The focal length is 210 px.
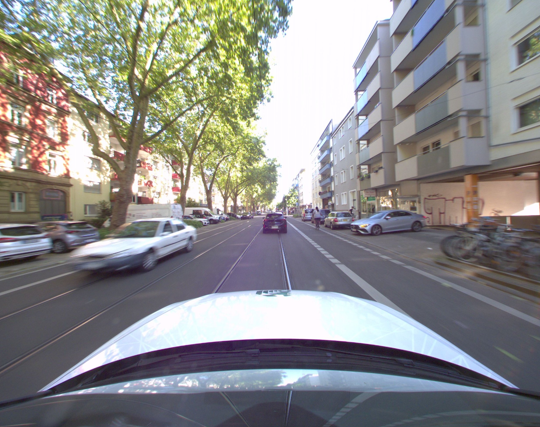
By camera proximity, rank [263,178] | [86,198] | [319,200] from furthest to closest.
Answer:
[319,200] > [263,178] > [86,198]

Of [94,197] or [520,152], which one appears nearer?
[520,152]

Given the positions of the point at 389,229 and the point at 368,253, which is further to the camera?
the point at 389,229

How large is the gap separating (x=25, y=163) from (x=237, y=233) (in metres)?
19.6

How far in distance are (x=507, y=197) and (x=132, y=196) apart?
1054 inches

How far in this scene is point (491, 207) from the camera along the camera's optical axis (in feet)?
51.5

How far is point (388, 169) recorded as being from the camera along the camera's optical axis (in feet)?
59.8

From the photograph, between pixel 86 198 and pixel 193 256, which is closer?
pixel 193 256

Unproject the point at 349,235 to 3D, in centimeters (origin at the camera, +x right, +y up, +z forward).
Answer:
(504, -134, 1345)

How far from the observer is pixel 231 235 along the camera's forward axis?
1411cm

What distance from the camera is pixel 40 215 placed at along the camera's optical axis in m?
19.4

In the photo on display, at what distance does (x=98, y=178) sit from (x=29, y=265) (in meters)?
22.8

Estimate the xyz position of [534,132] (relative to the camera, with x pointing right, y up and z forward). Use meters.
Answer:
(11.05, 3.32, 8.76)

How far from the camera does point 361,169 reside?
2359 cm

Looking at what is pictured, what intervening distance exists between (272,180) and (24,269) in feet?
142

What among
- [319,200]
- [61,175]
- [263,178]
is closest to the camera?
[61,175]

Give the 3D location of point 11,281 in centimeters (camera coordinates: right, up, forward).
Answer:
(-677, -176, 566)

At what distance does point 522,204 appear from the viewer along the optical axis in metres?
15.6

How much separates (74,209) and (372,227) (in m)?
28.6

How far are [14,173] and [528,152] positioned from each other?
1287 inches

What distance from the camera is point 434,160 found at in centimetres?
1241

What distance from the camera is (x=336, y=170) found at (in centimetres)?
3560

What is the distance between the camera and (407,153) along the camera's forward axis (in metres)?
15.9
